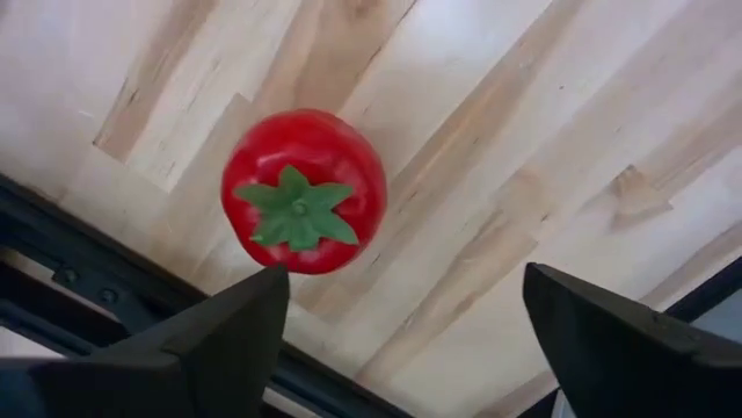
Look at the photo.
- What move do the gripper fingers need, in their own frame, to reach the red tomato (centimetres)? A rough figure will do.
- 4 centimetres to the left, 2 centimetres up, 3 centimetres forward
